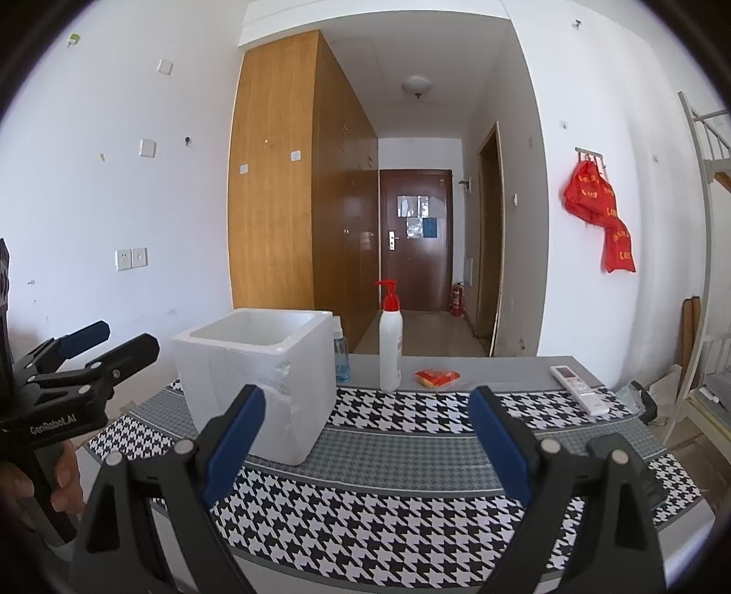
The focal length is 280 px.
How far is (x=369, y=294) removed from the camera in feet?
10.786

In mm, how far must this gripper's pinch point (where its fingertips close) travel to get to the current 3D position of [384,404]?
353

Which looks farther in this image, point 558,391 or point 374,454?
point 558,391

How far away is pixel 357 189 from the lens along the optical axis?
246.5cm

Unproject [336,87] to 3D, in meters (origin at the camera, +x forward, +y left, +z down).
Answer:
(1.627, 0.223, -1.705)

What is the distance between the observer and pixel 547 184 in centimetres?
110.2

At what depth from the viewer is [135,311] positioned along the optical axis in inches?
36.88

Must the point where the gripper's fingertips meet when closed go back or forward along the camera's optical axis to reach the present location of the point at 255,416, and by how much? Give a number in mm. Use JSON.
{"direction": "back", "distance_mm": 31}

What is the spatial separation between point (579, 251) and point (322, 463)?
1511 mm

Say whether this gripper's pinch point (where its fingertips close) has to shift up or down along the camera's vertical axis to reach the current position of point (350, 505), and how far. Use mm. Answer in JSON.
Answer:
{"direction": "down", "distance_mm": 174}

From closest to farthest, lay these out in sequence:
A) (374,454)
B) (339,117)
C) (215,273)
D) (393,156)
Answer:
(374,454) < (215,273) < (339,117) < (393,156)

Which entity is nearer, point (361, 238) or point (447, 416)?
point (447, 416)

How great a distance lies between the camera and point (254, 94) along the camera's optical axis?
132.0 cm

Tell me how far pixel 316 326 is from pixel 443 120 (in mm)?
3530

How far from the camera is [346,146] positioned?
2.011 m

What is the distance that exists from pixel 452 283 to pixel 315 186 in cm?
284.0

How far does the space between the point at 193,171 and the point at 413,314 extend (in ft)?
10.545

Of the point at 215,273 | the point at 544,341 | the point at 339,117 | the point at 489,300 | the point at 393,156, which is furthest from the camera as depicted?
the point at 393,156

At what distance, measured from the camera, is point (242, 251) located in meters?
1.600

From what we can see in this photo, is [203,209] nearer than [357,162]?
Yes

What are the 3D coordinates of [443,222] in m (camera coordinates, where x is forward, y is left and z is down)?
(3.676, -1.085, -1.244)

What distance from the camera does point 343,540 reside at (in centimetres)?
20.5

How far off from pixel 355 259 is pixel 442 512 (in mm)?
2454

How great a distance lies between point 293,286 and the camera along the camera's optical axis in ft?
5.224

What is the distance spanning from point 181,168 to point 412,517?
5.405ft

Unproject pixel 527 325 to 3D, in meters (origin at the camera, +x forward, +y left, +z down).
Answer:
(1.474, -0.962, 0.085)

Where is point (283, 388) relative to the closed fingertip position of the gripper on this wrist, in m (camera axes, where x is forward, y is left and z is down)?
(0.150, 0.088, 0.044)
